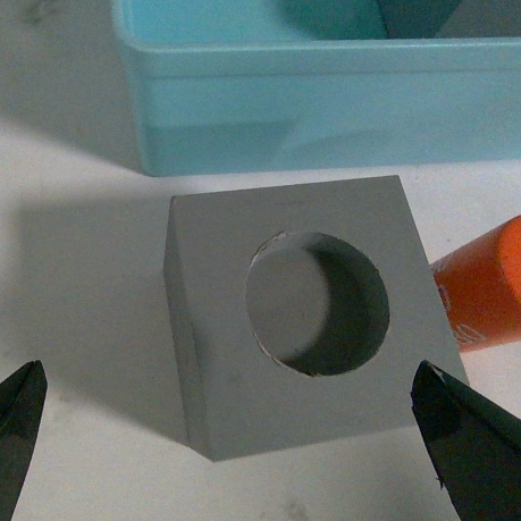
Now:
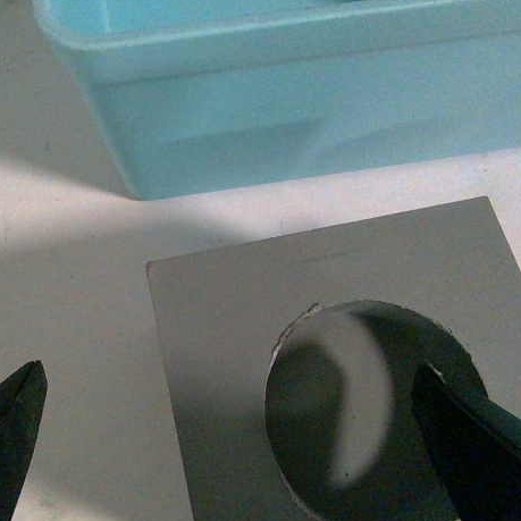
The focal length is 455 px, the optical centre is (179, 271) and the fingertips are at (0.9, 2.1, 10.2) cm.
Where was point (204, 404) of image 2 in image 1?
[206, 286]
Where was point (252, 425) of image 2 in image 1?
[237, 300]
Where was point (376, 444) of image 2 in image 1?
[315, 333]
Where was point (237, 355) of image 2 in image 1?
[229, 258]
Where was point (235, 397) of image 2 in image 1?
[226, 283]
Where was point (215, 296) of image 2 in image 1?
[216, 221]
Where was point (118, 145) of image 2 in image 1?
[146, 127]
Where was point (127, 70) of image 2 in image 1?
[169, 70]
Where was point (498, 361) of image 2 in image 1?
[394, 273]
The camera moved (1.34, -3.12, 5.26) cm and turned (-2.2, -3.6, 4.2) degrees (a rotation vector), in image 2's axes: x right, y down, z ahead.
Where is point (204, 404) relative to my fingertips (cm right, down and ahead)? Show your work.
In image 1: (206, 286)
Lens distortion: small
With the camera's turn undone = (206, 286) rotated by (2.2, 3.6, -4.2) degrees = (235, 265)
Parallax in y = 265 - 404 = -139 px
Pixels from centre = 265 - 271 = -6 px
Depth = (focal length * move down - pixels from centre * move ahead) / parallax = (455 * (-3.12) - (-6) * 5.26) / (-139) = (-1419.6 - (-31.56)) / (-139) = -1388.04 / (-139) = 10.0 cm
Right of the camera = (x - centre x) * depth / focal length = (204 - 179) * 10.0 / 455 = 0.5 cm
Down from the camera = (y - centre y) * depth / focal length = (404 - 271) * 10.0 / 455 = 2.9 cm
Offset = (right, down, depth) - fingertips = (0.5, 2.9, 10.0) - (0.9, 2.1, 10.2) = (-0.4, 0.8, -0.2) cm
Is that point where the fingertips would close? yes
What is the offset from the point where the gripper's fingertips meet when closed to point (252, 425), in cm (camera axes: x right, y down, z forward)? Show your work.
In image 1: (237, 300)
Lens distortion: small
With the camera's turn undone = (237, 300) rotated by (2.2, 3.6, -4.2) degrees = (268, 277)
Parallax in y = 277 - 425 = -148 px
Pixels from centre = 277 - 271 = 6 px
Depth = (focal length * move down - pixels from centre * move ahead) / parallax = (455 * (-3.12) - 6 * 5.26) / (-148) = (-1419.6 - 31.56) / (-148) = -1451.16 / (-148) = 9.8 cm
Right of the camera = (x - centre x) * depth / focal length = (252 - 179) * 9.8 / 455 = 1.6 cm
Down from the camera = (y - centre y) * depth / focal length = (425 - 271) * 9.8 / 455 = 3.3 cm
Offset = (right, down, depth) - fingertips = (1.6, 3.3, 9.8) - (0.9, 2.1, 10.2) = (0.7, 1.2, -0.4) cm
Is that point where the fingertips would close? yes
